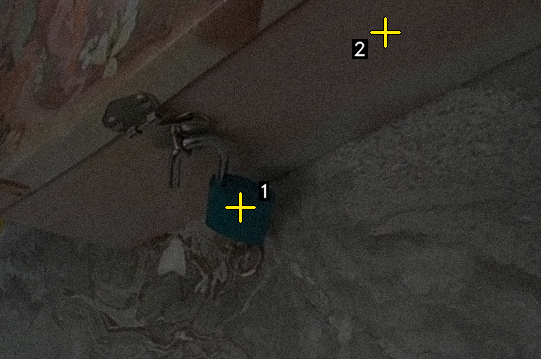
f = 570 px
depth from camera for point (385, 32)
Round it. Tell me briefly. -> I'd say 6 in.
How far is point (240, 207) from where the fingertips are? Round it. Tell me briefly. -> Estimated at 4 in.
